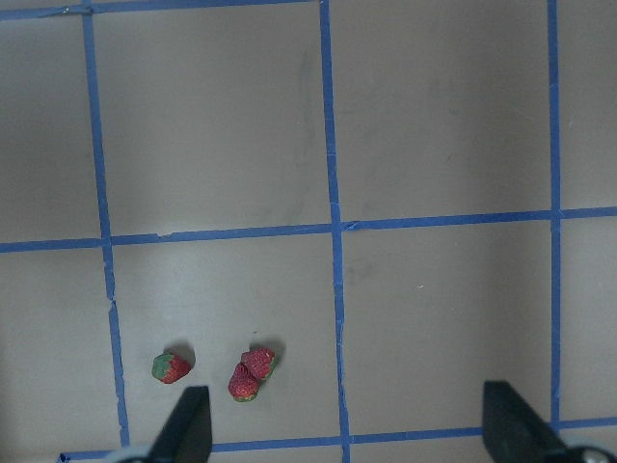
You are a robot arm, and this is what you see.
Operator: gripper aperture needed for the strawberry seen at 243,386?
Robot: approx. 3.1 cm
